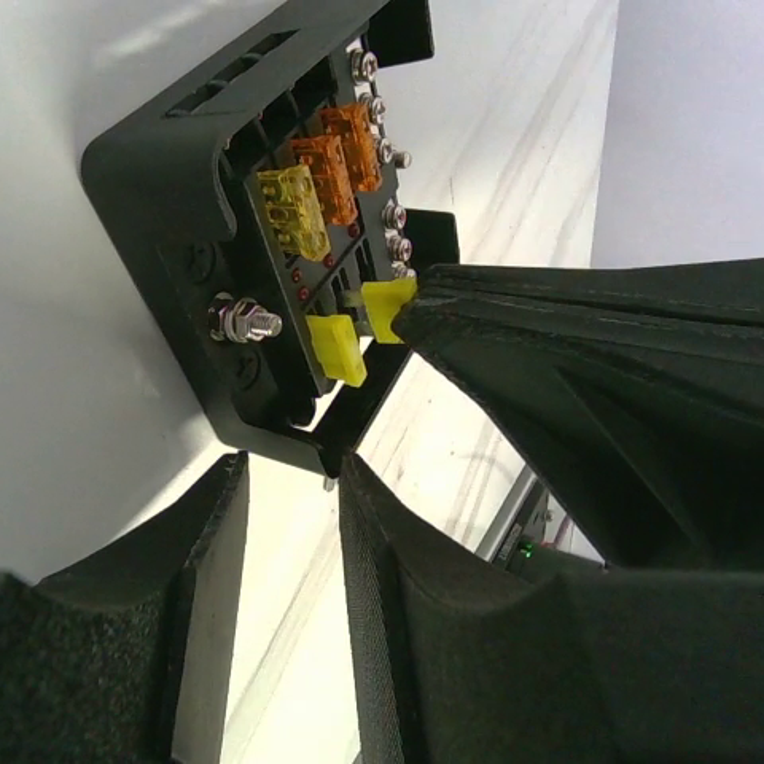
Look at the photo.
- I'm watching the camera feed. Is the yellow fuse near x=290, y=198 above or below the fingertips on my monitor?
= above
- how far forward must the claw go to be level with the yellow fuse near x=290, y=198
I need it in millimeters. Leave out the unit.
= 20
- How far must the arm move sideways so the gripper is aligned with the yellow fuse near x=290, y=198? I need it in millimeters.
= right by 6
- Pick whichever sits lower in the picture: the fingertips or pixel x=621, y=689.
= pixel x=621, y=689
